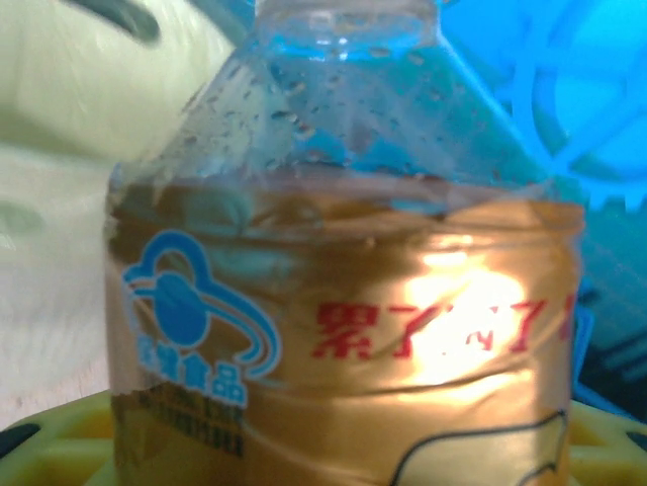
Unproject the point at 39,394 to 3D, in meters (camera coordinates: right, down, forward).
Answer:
(-0.257, 0.138, 0.353)

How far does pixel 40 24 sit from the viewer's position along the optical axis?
0.32 m

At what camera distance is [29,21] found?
1.028 feet

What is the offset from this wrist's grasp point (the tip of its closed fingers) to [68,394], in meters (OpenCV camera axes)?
(-0.240, 0.108, 0.272)

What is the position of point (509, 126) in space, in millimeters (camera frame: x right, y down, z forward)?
(182, -114, 384)

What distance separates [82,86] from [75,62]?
0.84 inches

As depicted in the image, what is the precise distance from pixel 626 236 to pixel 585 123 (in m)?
0.16

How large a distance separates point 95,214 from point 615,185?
47.2 centimetres

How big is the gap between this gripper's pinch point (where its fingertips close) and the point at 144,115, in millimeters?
359

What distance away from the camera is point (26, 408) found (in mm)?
342

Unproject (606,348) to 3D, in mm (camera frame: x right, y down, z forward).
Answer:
(401, 151, 552)

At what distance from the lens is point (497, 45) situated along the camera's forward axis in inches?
13.60

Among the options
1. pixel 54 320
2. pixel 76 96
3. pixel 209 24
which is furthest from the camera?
pixel 76 96

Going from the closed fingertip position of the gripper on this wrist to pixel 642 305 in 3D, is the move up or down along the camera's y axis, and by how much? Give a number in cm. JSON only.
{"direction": "down", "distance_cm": 4.6}

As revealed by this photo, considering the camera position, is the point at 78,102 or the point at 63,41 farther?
the point at 78,102

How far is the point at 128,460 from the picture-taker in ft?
0.19

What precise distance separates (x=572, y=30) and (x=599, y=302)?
0.34 metres

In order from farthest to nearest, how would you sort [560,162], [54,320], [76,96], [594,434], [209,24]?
[560,162] → [76,96] → [209,24] → [54,320] → [594,434]

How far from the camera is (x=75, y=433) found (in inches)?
2.43

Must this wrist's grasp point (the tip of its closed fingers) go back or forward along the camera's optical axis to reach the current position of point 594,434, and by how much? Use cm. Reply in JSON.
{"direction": "back", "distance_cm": 3.1}

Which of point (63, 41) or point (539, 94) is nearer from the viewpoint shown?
point (63, 41)

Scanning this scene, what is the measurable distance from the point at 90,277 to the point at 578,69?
0.42 meters

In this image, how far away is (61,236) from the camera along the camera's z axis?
17.0cm

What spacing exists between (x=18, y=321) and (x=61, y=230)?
9.5cm

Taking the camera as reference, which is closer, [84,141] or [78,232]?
[78,232]

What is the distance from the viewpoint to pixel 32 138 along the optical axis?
373 millimetres

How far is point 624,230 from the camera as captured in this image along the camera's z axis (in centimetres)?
43.7
